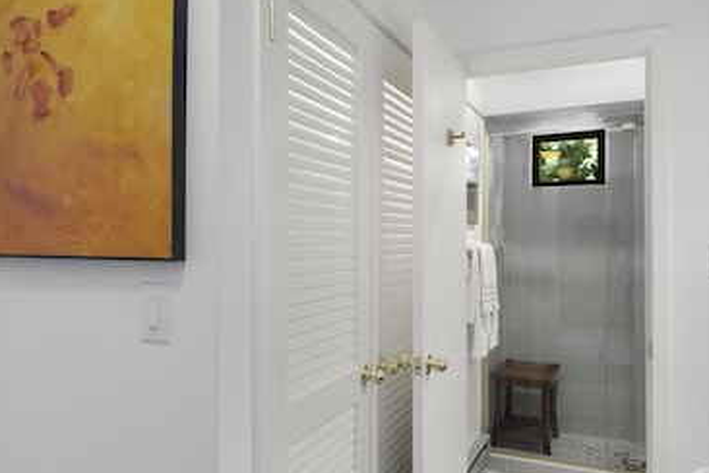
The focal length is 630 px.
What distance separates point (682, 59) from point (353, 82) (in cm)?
132

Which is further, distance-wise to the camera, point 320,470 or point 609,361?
point 609,361

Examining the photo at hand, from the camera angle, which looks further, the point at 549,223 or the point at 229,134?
the point at 549,223

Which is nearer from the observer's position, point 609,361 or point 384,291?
point 384,291

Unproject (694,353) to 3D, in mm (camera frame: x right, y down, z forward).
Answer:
(1220, 436, 2443)

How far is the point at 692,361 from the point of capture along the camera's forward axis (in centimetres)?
244

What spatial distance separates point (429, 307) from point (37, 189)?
4.05ft

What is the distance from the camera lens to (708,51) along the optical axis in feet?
8.12

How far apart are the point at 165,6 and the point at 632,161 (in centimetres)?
332

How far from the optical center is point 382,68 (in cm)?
216

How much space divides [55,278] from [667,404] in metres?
2.19

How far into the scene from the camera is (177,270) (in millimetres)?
1189

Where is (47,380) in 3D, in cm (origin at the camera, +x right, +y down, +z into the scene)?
(-70, 33, 133)

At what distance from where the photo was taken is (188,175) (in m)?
1.20

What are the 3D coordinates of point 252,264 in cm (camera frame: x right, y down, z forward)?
(-22, 6, 131)

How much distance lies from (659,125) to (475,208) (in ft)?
4.11

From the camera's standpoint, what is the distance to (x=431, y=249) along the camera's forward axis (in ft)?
6.84

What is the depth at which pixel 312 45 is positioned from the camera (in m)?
1.66

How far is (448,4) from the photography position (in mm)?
2849

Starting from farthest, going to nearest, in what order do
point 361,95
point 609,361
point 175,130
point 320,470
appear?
point 609,361, point 361,95, point 320,470, point 175,130

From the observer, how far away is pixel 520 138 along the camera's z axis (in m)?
4.15

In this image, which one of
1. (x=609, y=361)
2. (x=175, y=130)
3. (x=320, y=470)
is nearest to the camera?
(x=175, y=130)

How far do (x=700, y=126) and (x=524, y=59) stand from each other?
685mm
